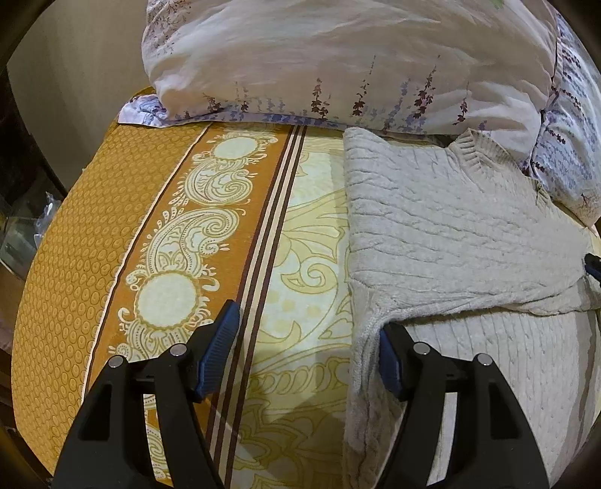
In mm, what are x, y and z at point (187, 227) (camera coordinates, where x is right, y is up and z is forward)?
(-75, 13, 144)

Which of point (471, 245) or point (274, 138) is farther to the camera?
point (274, 138)

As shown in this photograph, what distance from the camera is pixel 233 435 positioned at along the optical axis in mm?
83

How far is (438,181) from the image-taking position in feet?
0.54

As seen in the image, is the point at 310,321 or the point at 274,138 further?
the point at 274,138

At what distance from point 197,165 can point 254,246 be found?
0.10 meters

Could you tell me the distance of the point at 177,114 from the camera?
205mm

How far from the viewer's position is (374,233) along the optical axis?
0.416 ft

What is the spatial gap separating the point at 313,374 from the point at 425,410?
6.5 cm

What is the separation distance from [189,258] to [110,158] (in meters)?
0.20

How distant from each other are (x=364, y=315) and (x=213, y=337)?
67 mm

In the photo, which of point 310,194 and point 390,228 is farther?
point 310,194

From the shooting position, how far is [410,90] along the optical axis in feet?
0.49

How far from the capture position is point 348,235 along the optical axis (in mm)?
145

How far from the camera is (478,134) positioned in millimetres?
166

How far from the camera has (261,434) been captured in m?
0.08

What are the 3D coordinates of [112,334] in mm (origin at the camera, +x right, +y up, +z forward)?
(-116, -55, 102)
